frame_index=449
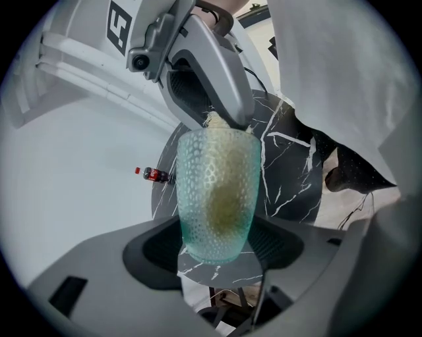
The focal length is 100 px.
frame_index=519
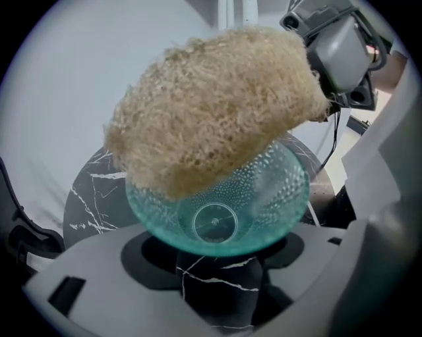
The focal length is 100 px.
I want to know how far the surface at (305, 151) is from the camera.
0.239 m
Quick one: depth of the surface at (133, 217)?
0.106 m
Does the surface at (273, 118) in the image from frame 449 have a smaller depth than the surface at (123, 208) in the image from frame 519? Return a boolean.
false
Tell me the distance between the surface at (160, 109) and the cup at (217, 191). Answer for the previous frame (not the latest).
0.744 m
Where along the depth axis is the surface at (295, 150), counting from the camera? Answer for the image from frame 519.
0.243 m
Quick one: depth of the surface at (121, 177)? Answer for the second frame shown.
0.160 m
